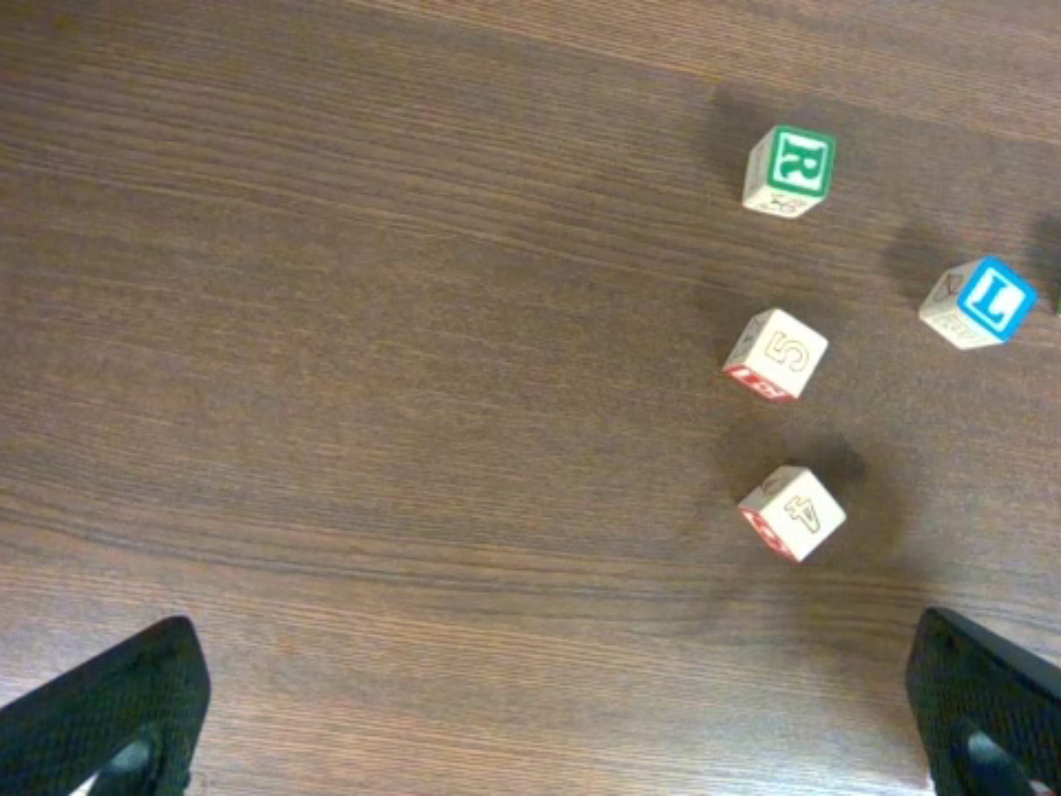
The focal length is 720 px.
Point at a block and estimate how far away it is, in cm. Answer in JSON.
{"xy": [794, 153], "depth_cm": 32.7}
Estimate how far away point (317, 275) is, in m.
0.33
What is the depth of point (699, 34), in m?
0.36
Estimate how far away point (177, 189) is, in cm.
32.9
